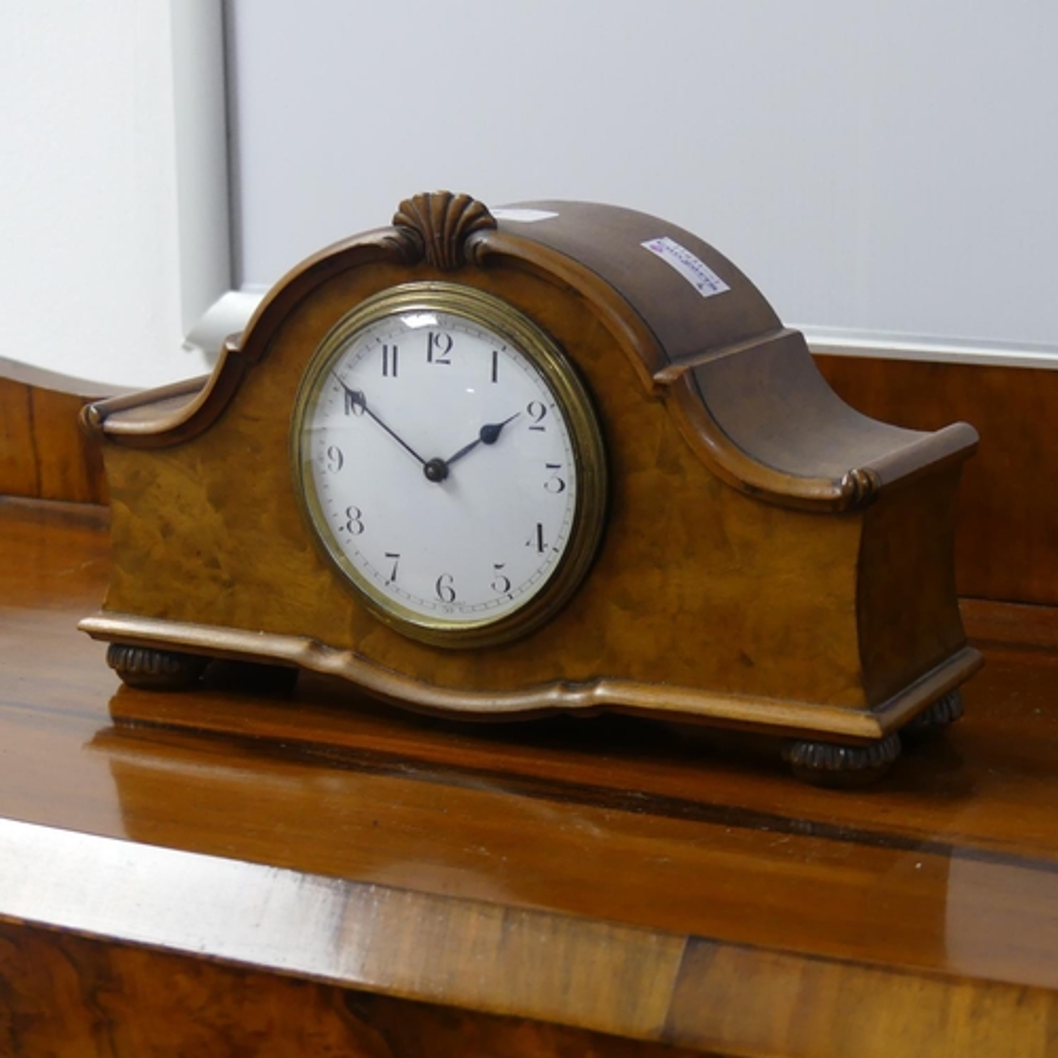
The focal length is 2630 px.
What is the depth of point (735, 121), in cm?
93.6
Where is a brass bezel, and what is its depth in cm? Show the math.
Location: (578, 439)
Edge pixels: (413, 286), (515, 637)
Size in the image = sqrt((515 - 413)^2 + (637 - 286)^2) = 366 px
True size ≈ 10.4 cm
Distance = focal length * true size / size in the image = 2630 * 10.4 / 366 = 74.7 cm
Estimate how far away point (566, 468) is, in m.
0.74
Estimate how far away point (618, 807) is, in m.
0.73
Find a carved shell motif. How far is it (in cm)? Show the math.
Location: (443, 225)
Edge pixels: (394, 216), (494, 227)
Size in the image = sqrt((494 - 394)^2 + (227 - 216)^2) = 101 px
True size ≈ 2.8 cm
Distance = focal length * true size / size in the image = 2630 * 2.8 / 101 = 72.9 cm
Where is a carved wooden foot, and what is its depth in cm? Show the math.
Location: (841, 760)
Edge pixels: (788, 762), (898, 756)
Size in the image = sqrt((898 - 788)^2 + (762 - 756)^2) = 110 px
True size ≈ 3.1 cm
Distance = focal length * true size / size in the image = 2630 * 3.1 / 110 = 74.1 cm
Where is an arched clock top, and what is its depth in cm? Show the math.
Location: (644, 314)
Edge pixels: (92, 409), (974, 434)
Size in the image = sqrt((974 - 92)^2 + (434 - 409)^2) = 882 px
True size ≈ 25.2 cm
Distance = focal length * true size / size in the image = 2630 * 25.2 / 882 = 75.1 cm
